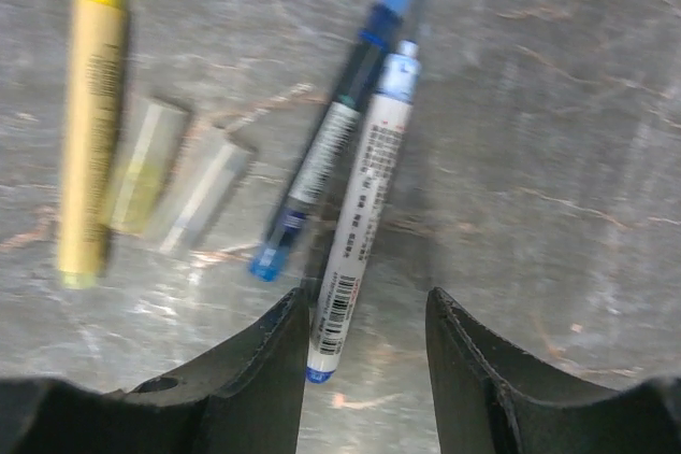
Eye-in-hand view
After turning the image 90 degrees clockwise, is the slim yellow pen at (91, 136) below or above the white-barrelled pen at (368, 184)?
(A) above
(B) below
(A)
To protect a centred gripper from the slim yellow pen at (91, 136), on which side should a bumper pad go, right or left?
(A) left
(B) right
(A)
